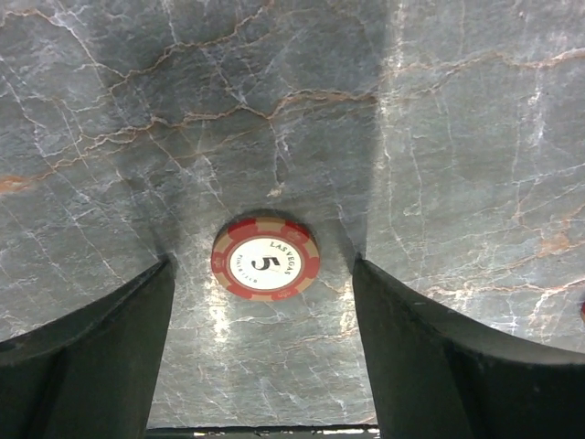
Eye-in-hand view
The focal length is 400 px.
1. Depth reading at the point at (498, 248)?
15.0 cm
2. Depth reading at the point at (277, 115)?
11.3 cm
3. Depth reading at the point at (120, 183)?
12.3 cm
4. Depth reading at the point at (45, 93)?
10.5 cm
